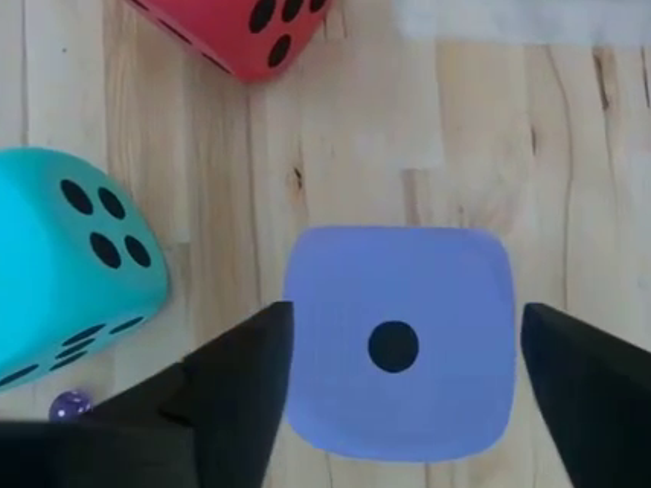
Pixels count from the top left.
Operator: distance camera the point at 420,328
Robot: It's roughly 15.8 centimetres from the lens.
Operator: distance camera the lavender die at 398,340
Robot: It's roughly 16.1 centimetres from the lens.
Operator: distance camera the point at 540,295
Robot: It's roughly 23.5 centimetres from the lens.
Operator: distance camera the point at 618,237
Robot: It's roughly 23.0 centimetres from the lens.
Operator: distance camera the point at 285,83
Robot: It's roughly 25.8 centimetres from the lens.
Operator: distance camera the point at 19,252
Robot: It's roughly 18.7 centimetres from the lens.
